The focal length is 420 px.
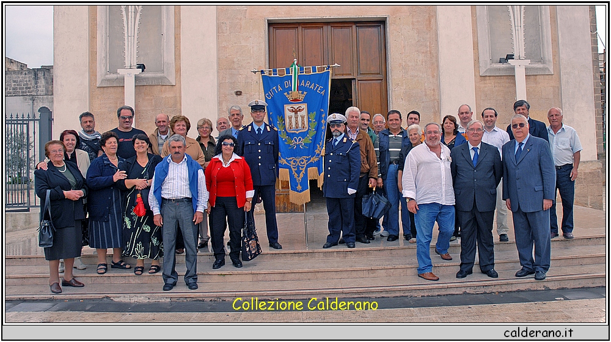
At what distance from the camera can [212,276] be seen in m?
5.19

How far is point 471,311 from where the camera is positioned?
423cm

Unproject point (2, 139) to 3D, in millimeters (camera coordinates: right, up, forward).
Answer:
(-4906, 510, 6746)

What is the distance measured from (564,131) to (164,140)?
571 centimetres

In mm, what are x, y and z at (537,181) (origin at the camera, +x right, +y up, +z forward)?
(2677, -123, 4793)

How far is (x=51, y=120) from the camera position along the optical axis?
9.32 metres

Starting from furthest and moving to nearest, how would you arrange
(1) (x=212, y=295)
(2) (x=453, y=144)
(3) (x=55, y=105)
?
(3) (x=55, y=105) → (2) (x=453, y=144) → (1) (x=212, y=295)

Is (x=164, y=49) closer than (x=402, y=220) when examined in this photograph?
No

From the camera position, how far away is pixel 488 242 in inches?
197

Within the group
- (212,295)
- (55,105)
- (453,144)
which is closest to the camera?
(212,295)

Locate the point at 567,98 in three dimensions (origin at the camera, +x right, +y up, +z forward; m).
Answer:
(6.00, 1.66, 9.54)

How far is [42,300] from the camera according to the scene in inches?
192

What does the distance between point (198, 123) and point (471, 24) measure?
7.00 meters

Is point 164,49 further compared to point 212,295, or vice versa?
point 164,49

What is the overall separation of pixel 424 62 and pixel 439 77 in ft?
1.66

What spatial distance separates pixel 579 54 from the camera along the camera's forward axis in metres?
9.60

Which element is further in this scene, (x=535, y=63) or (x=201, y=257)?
(x=535, y=63)

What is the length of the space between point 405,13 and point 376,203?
580 centimetres

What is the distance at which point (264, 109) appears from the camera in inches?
233

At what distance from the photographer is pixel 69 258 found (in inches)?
197

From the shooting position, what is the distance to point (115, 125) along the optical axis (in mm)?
9578

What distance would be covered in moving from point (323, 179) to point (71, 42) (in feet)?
23.9

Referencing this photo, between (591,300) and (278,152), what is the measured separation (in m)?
4.16
